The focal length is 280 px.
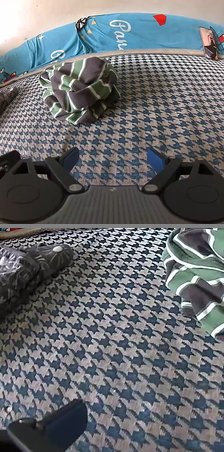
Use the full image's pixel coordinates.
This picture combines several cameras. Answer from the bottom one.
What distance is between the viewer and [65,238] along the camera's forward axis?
0.574m

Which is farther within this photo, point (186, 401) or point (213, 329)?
point (213, 329)

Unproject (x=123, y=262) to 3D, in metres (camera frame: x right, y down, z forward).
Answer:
(0.016, -0.128, 0.454)

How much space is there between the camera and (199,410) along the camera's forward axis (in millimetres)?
248

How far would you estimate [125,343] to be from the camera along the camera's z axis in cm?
33.2

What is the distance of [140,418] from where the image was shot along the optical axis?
258 mm

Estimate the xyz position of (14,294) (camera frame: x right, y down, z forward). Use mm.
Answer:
(-159, -71, 430)

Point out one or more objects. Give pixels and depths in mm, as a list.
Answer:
- houndstooth mattress (135, 363): 307 mm

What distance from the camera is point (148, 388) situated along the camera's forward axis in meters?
0.279

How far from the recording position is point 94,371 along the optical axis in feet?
1.031

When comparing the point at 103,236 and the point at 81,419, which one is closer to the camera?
the point at 81,419

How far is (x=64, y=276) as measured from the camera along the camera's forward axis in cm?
45.8

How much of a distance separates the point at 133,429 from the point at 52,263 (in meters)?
0.317

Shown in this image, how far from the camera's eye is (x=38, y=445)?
0.084 m

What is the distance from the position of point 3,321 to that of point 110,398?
240 millimetres

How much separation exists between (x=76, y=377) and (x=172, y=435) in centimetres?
12.8

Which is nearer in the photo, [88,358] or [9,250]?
[88,358]

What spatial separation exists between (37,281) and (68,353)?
0.172 metres
